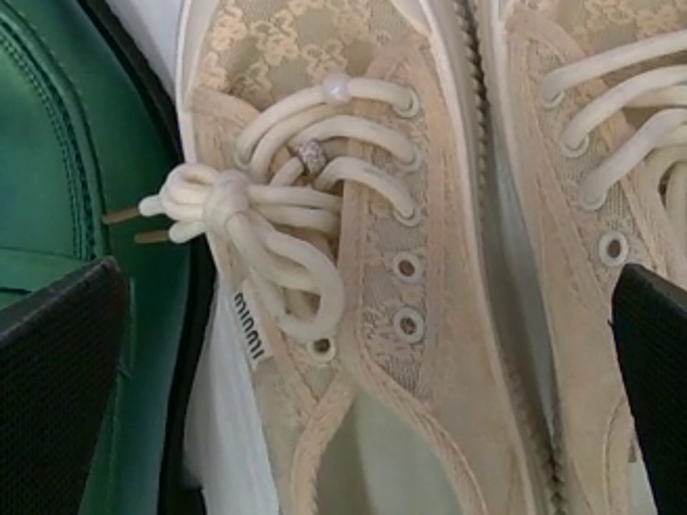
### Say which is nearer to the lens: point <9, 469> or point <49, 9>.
Point <9, 469>.

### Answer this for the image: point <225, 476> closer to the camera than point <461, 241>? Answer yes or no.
No.

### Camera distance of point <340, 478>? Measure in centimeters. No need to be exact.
22cm.

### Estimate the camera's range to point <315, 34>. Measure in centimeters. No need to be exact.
24cm.

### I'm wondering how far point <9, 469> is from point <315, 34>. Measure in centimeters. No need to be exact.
16cm.

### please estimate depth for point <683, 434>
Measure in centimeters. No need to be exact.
12cm.

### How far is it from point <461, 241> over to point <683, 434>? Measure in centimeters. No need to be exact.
11cm.

